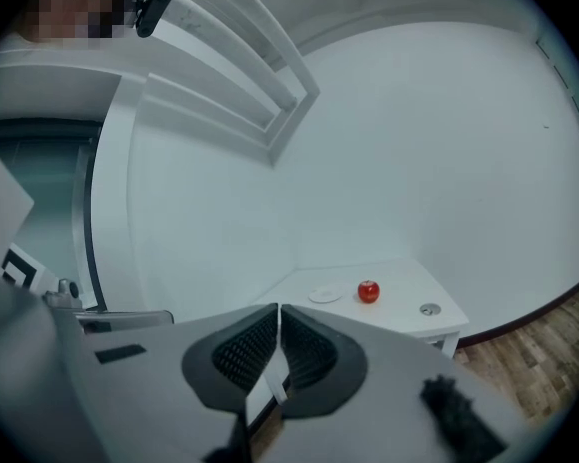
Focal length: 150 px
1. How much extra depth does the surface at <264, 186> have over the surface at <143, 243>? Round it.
The gap is 63 centimeters.
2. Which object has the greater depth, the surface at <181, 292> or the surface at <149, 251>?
Probably the surface at <181, 292>.
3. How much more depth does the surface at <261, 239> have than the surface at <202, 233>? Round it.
The surface at <261, 239> is farther by 31 centimeters.
